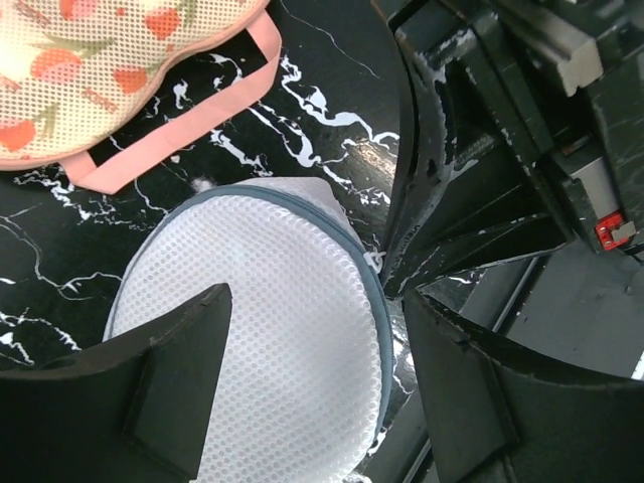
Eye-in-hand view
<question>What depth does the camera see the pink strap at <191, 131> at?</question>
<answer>Depth: 300 mm.</answer>
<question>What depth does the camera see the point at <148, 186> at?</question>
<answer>Depth: 293 mm.</answer>
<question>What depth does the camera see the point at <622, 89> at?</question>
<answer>Depth: 81 mm.</answer>
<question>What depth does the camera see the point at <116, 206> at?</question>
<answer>Depth: 287 mm.</answer>
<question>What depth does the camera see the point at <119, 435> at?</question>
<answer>Depth: 71 mm.</answer>
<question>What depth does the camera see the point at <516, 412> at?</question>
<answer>Depth: 68 mm.</answer>
